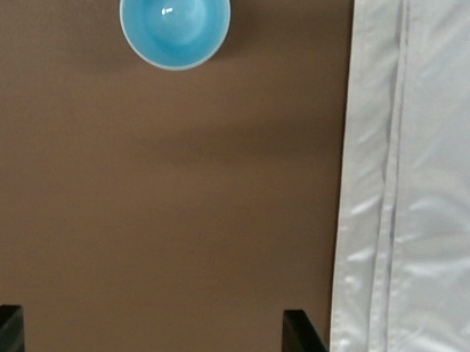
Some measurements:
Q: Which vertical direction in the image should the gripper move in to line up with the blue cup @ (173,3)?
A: up
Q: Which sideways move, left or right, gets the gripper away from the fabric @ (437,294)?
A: left
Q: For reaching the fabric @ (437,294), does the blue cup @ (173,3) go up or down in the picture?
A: down
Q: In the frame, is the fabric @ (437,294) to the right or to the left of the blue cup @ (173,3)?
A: right
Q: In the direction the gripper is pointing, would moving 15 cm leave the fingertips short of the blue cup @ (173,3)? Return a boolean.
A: true
